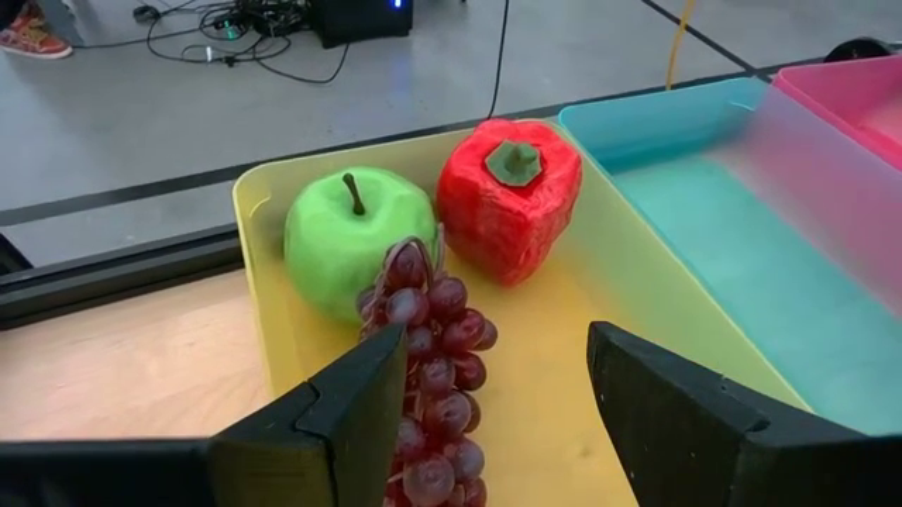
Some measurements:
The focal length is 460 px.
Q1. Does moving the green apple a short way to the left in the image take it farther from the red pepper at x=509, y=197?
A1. Yes.

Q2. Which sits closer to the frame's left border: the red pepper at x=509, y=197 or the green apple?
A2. The green apple.

